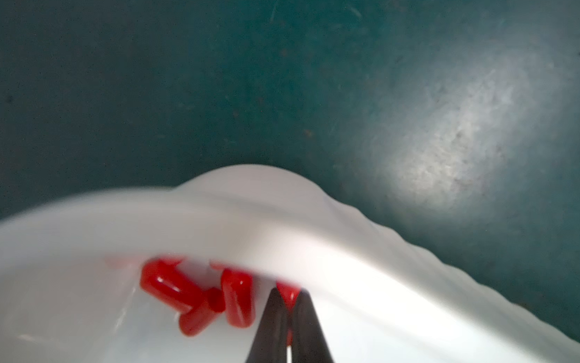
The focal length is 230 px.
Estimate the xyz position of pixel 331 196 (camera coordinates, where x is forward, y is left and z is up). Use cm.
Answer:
(9.0, -1.6, -0.5)

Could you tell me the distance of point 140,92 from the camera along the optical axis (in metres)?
0.081

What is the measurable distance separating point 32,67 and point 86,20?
1.00 inches

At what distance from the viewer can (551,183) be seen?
3.44 inches

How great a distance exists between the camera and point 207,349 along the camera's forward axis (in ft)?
0.360

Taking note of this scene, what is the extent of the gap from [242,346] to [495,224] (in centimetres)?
11.7

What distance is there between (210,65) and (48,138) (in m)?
0.066

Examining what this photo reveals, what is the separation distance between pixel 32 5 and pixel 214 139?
0.226 feet

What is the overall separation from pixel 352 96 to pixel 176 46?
6.1cm

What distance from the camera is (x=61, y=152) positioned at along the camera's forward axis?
0.087m

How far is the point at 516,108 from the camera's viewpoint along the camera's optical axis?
0.080m

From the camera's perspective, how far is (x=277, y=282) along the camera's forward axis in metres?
0.088

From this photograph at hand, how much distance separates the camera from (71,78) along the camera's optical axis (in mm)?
80

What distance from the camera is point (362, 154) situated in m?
0.085

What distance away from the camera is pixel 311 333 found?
7.0 centimetres

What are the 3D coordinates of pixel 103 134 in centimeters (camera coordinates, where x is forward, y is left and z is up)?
(8.5, 6.8, 1.6)

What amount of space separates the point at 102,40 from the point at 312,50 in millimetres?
70

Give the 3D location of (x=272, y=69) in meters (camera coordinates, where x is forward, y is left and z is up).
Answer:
(0.078, 0.006, 0.036)
